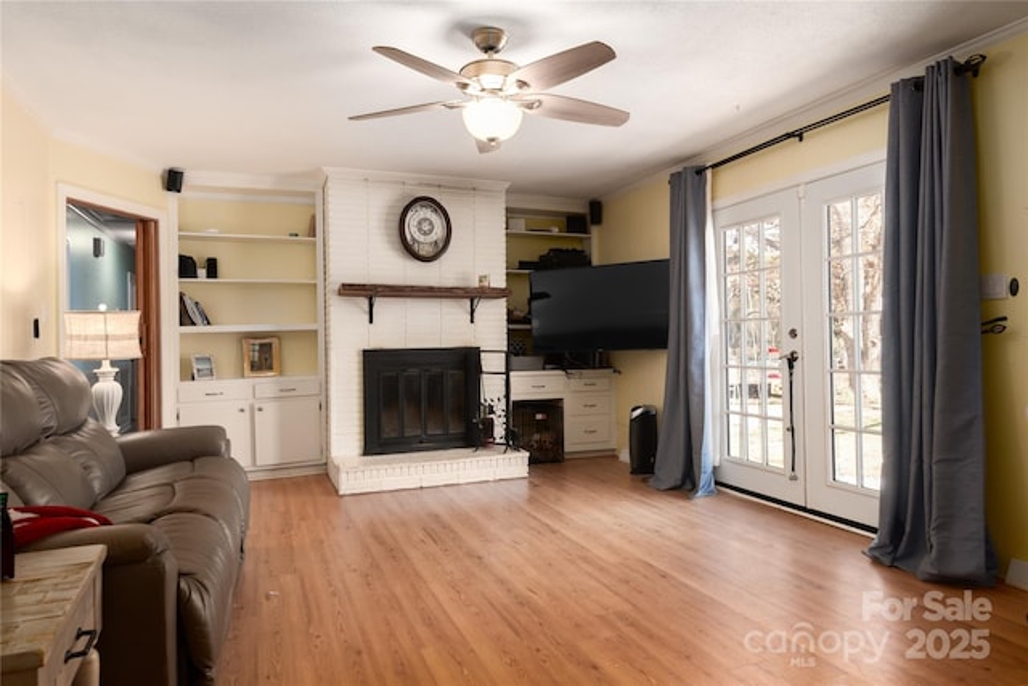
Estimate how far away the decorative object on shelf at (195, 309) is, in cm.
508.2
